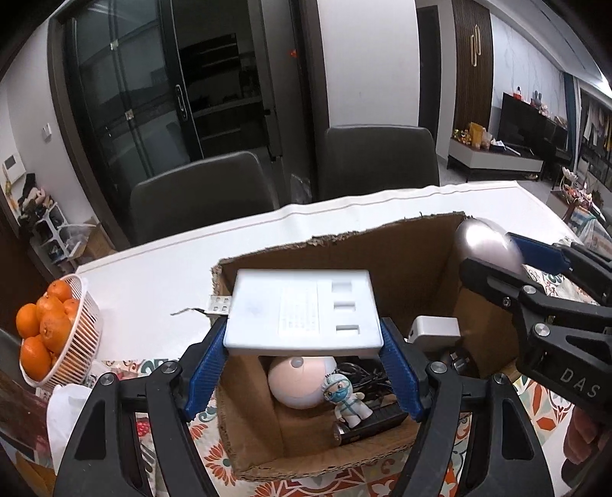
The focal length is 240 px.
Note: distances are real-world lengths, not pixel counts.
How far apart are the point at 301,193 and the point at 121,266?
133.0cm

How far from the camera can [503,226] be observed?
386 mm

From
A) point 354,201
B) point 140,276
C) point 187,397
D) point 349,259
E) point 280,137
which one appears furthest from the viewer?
point 280,137

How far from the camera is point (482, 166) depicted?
5.941ft

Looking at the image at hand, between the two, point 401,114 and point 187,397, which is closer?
point 187,397

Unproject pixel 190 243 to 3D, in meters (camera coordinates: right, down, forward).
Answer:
(-0.229, -0.033, 0.438)

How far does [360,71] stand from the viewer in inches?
35.55

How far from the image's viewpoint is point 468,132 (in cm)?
178.2

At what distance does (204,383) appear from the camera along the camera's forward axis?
72 millimetres

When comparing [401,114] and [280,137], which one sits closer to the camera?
[401,114]

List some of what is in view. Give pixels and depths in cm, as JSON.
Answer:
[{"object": "cardboard box", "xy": [401, 260], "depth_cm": 20.5}, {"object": "masked figurine", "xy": [346, 397], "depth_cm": 16.8}, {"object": "white power strip", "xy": [302, 309], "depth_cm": 10.7}]

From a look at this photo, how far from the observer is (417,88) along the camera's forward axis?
3.244ft

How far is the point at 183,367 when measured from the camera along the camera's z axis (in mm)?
69

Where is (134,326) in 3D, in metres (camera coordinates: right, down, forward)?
(-0.279, 0.110, 0.304)

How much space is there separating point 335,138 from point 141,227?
572mm

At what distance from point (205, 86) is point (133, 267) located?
2.97 m

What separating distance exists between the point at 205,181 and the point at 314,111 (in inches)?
35.53

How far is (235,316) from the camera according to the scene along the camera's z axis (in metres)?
0.10
